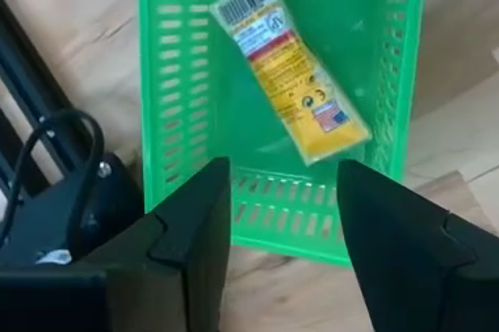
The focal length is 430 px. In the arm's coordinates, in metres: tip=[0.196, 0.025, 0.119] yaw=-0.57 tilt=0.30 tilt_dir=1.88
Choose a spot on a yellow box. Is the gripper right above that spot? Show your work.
Yellow box: at (293, 83)
Where the gripper would land: (312, 115)
Error right in the image ≈ -0.008 m
Error up in the image ≈ 0.015 m
Image right, in the arm's axes = (cos(yaw), sin(yaw)) = (cos(-0.57), sin(-0.57)) = (0.842, -0.540)
Image up, in the arm's axes = (-sin(yaw), cos(yaw)) = (0.540, 0.842)
Move = error right × image right + error up × image up = -0.008 × (0.842, -0.540) + 0.015 × (0.540, 0.842) = (0.001, 0.017) m
New position = tip + move = (0.196, 0.025) + (0.001, 0.017) = (0.197, 0.042) m
Length of the move = √(0.001² + 0.017²) = 0.017 m
Lined up (within 0.02 m)? 0.017 < 0.02, so yes
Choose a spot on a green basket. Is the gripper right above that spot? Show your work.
Green basket: at (163, 64)
Where the gripper would land: (312, 115)
Error right in the image ≈ -0.066 m
Error up in the image ≈ 0.024 m
Image right, in the arm's axes = (cos(yaw), sin(yaw)) = (cos(-0.57), sin(-0.57)) = (0.842, -0.540)
Image up, in the arm's axes = (-sin(yaw), cos(yaw)) = (0.540, 0.842)
Move = error right × image right + error up × image up = -0.066 × (0.842, -0.540) + 0.024 × (0.540, 0.842) = (-0.043, 0.056) m
New position = tip + move = (0.196, 0.025) + (-0.043, 0.056) = (0.153, 0.081) m
Length of the move = √((-0.043)² + 0.056²) = 0.071 m
Lined up (within 0.02 m)? 0.071 ≥ 0.02, so no
